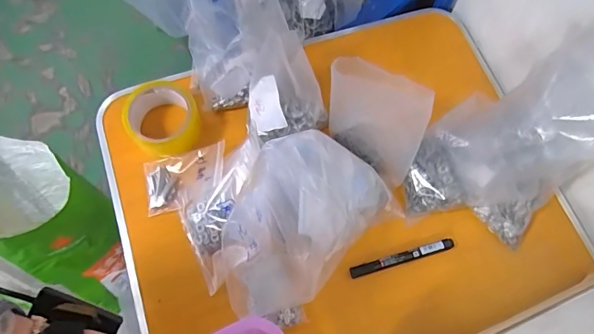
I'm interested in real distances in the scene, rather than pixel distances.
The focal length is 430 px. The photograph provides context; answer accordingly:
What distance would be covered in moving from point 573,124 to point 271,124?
14.07 inches

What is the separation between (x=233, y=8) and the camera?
0.55 meters

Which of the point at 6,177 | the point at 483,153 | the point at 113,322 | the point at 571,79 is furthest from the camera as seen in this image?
the point at 6,177

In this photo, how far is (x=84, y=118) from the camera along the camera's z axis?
1355 millimetres

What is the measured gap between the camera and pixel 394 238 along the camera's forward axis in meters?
0.59

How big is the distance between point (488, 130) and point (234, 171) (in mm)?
325

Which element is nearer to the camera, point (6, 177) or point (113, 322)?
point (113, 322)

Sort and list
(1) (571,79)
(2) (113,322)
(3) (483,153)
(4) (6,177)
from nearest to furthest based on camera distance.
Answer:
(2) (113,322) < (1) (571,79) < (3) (483,153) < (4) (6,177)

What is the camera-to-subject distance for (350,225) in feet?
1.73

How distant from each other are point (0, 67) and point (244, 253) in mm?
1339

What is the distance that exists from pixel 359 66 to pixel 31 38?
1324 mm

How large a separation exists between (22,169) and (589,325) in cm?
86.5

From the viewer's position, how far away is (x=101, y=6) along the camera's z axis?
1.42 meters

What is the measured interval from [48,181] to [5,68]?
0.83 meters

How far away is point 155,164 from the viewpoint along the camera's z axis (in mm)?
597

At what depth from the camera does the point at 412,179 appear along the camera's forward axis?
1.919 ft

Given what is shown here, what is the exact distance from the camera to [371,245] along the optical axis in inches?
23.07

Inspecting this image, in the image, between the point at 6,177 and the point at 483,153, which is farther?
the point at 6,177

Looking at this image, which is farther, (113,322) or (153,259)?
(153,259)

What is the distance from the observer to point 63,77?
1.44 meters

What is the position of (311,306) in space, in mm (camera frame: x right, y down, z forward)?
(18, 178, 552)

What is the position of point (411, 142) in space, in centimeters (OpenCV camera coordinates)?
(14.3, -3.1, 53.7)

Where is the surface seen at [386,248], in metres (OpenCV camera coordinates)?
(0.122, 0.111, 0.587)
